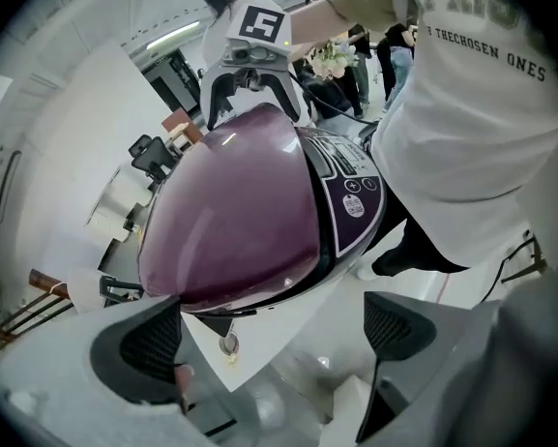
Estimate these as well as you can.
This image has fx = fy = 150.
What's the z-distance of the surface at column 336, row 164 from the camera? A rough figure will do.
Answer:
Approximately 0.14 metres.
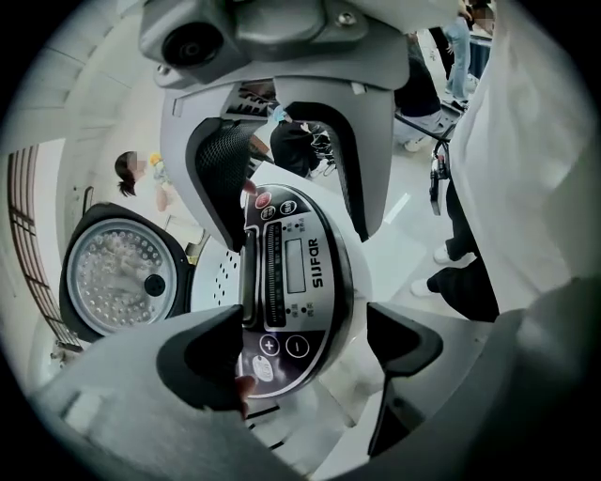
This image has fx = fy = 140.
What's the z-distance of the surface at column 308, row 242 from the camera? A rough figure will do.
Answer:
Approximately 0.10 metres.
